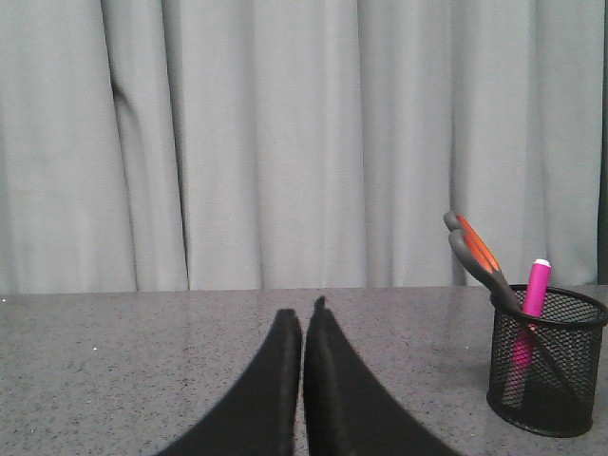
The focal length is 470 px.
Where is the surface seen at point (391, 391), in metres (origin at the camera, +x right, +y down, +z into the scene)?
(0.080, 0.167, 0.430)

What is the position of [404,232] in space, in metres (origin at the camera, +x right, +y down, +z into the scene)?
(0.148, 0.034, 0.695)

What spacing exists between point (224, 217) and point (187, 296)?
0.122m

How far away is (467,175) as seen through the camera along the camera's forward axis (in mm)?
705

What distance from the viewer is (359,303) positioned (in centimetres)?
64.5

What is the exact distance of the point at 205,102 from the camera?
2.052 feet

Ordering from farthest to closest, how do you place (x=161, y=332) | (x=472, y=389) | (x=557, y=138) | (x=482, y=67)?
1. (x=557, y=138)
2. (x=482, y=67)
3. (x=161, y=332)
4. (x=472, y=389)

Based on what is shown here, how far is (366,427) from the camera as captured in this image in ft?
0.219

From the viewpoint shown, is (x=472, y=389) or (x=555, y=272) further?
(x=555, y=272)

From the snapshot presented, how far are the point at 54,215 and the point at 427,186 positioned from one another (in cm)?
52.8

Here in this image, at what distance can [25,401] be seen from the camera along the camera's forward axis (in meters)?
0.412

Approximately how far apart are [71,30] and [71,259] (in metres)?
0.302

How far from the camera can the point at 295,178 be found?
0.688 m

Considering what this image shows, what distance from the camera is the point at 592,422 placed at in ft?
1.245

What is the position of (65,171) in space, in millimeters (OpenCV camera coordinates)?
(-320, -50, 630)

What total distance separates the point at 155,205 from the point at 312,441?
0.593 m

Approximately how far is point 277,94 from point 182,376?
1.307ft

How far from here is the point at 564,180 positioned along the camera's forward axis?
74.3 cm

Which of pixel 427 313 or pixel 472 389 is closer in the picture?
pixel 472 389

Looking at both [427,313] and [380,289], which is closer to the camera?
[427,313]

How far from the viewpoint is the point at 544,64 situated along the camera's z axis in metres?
0.705

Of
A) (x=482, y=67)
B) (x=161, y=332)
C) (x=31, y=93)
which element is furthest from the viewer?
(x=482, y=67)
